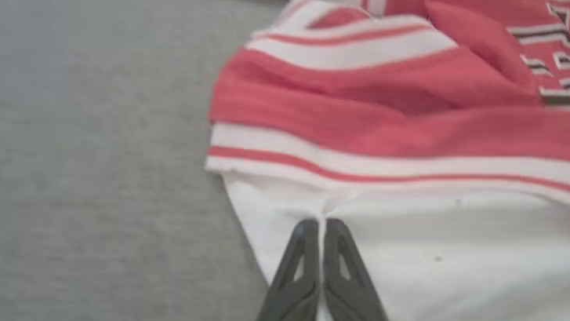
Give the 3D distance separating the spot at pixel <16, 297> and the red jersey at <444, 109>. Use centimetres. around 14.6cm
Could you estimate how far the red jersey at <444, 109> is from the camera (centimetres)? around 14.1cm
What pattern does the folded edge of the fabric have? It has red and white stripes running along it.
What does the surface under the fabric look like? A plain grey surface
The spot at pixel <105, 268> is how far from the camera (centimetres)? around 10.8cm
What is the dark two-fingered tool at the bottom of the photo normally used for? It is used for gripping and picking things up.
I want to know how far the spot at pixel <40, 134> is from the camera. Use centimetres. around 13.6cm
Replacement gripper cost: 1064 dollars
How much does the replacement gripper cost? 1064 dollars
